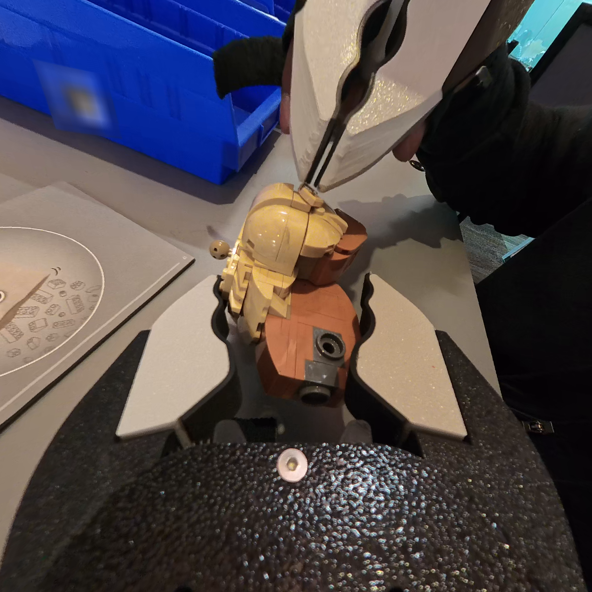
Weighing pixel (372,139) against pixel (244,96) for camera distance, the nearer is pixel (372,139).
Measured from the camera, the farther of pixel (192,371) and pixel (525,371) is pixel (525,371).
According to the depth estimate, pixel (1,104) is 23 centimetres from the camera.
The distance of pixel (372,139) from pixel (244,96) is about 36 centimetres.
